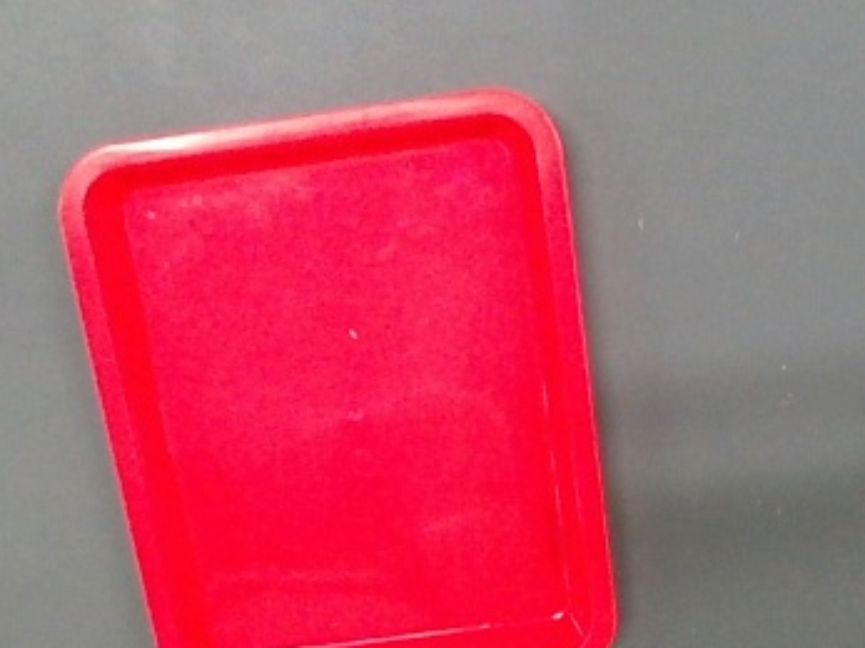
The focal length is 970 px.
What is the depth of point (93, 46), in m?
0.51
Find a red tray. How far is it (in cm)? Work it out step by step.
Position in the image: (332, 300)
Opposite edges: (112, 442), (585, 374)
Size in the image = √((585 - 112)² + (442 - 374)²) = 478 px
True size ≈ 26.3 cm
Distance = focal length × true size / size in the image = 970 × 26.3 / 478 = 53.4 cm
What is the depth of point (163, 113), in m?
0.52
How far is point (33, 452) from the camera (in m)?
0.56
